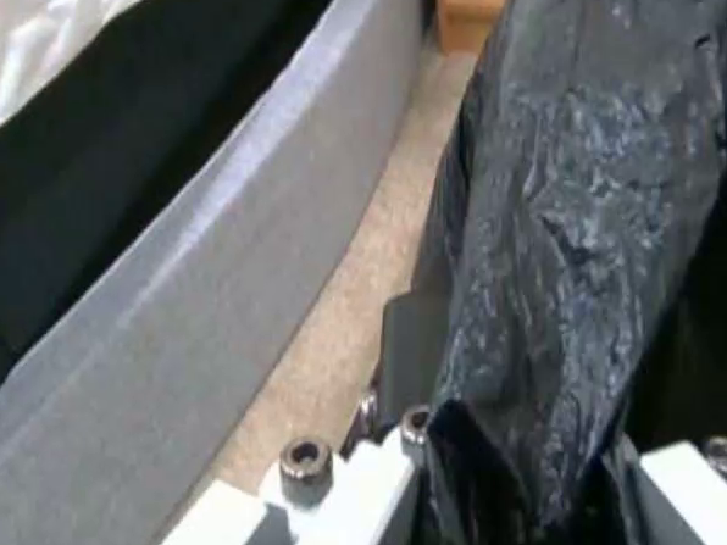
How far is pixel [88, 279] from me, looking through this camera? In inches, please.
19.5 in
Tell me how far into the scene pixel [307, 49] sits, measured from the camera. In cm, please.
66.6 cm
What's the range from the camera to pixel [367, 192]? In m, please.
0.771 m
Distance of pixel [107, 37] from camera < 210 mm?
no
